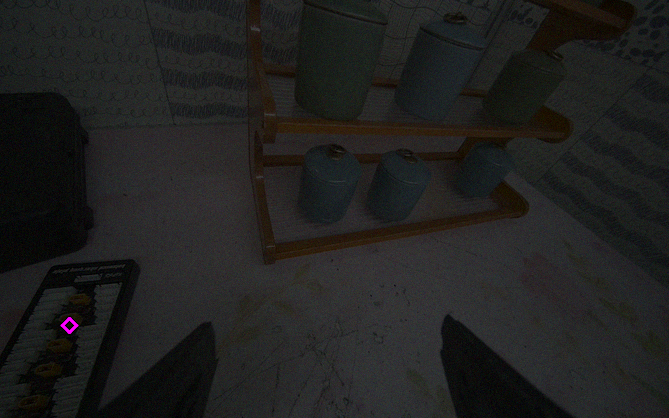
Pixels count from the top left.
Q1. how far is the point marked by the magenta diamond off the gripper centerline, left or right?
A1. Roughly 0.221 metres to the left for the point marked by the magenta diamond.

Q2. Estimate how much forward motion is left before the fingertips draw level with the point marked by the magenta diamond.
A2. About 0.071 metres.

